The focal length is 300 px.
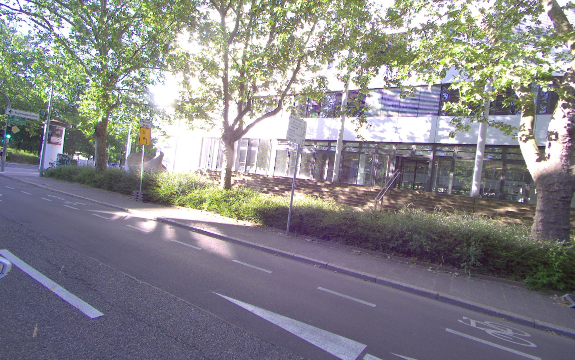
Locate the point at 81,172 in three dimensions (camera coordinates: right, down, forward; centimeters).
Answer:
(-1253, -89, 1788)

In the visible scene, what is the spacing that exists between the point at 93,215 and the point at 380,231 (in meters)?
8.52

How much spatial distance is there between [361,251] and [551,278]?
3.99 m

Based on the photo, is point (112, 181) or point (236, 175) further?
point (236, 175)

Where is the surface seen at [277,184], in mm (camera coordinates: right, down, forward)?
(-753, -253, 19242)

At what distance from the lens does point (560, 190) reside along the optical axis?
654 cm

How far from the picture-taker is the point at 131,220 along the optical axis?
9228 mm

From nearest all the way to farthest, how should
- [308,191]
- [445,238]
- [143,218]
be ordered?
[445,238], [143,218], [308,191]

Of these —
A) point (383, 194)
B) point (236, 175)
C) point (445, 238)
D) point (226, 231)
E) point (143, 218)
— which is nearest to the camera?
point (445, 238)

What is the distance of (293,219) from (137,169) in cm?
919

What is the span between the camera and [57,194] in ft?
43.9

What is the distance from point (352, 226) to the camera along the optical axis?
8.69 metres

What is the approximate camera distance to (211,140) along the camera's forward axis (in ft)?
99.0

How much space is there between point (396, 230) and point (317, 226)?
2.32 m

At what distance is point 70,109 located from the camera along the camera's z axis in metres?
42.2

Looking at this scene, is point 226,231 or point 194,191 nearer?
point 226,231

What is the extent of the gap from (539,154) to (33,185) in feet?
68.7

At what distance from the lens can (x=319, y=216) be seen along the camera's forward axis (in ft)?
31.9

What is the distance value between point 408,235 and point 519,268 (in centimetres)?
234

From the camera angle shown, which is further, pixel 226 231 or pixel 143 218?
pixel 143 218

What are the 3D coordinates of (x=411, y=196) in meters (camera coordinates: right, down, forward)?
(6.35, 0.41, 15.31)

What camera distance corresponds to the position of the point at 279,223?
966 cm

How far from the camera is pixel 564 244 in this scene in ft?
20.8
